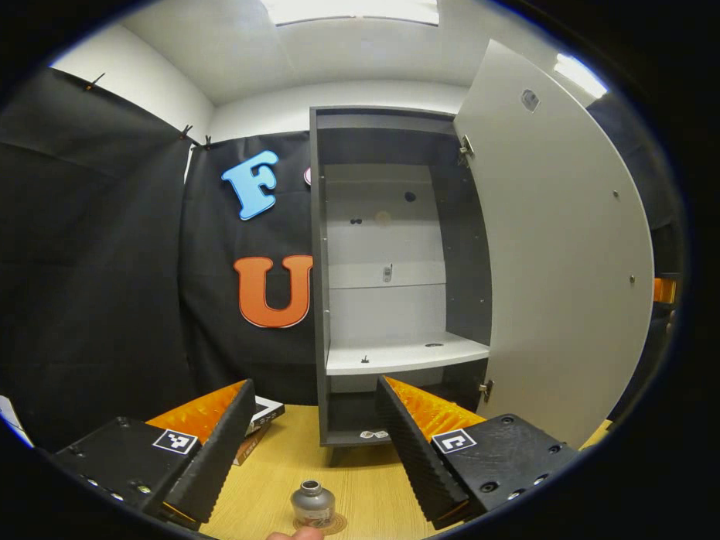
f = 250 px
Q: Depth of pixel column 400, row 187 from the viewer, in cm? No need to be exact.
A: 71 cm
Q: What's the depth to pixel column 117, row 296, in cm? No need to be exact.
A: 50 cm
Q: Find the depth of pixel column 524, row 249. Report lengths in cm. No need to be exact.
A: 36 cm
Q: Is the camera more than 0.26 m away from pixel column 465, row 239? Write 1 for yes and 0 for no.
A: 1
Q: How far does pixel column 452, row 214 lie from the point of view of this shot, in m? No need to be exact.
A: 0.62 m
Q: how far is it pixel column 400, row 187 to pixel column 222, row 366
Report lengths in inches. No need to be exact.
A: 38 in
